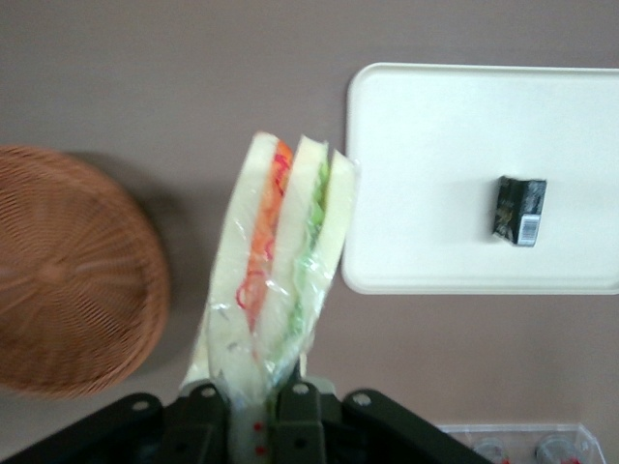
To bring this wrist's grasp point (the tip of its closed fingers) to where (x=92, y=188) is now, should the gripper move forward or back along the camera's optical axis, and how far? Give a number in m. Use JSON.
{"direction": "forward", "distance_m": 0.227}

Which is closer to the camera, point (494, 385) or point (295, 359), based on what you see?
point (295, 359)

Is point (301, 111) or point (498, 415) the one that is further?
point (498, 415)

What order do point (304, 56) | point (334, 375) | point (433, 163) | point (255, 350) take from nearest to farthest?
1. point (255, 350)
2. point (304, 56)
3. point (433, 163)
4. point (334, 375)

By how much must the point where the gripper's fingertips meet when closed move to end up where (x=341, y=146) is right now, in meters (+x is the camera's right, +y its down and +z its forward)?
(0.047, -0.159, 0.279)

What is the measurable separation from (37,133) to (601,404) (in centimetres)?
81.4

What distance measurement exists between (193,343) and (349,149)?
1.048ft

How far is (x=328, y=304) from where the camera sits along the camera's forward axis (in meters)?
0.488

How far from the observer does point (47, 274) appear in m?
0.458

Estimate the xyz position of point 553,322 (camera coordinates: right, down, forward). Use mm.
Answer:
(323, 115, 499)

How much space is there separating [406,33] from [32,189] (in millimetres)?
461

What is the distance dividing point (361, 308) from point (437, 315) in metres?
0.102

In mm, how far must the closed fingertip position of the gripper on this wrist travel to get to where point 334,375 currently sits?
377

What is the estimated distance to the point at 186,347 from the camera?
495mm

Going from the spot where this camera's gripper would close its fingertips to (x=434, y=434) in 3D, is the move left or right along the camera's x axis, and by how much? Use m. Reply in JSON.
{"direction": "right", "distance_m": 0.043}

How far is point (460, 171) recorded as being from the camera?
0.449 m

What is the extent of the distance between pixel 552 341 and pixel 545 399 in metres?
0.090

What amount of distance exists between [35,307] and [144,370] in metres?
0.156

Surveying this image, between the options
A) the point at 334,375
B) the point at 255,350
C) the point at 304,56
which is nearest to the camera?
the point at 255,350

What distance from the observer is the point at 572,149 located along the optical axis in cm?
44.4

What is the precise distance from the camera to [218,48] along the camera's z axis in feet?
1.363

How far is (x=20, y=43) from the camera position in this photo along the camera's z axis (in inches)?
16.13

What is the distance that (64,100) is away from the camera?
1.388ft

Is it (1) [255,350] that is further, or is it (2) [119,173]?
(2) [119,173]

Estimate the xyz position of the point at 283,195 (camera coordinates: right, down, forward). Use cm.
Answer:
(-1.1, -1.5, 13.9)

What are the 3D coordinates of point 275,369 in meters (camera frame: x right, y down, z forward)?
(-0.012, 0.042, 0.118)

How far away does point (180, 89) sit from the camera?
42.4 cm
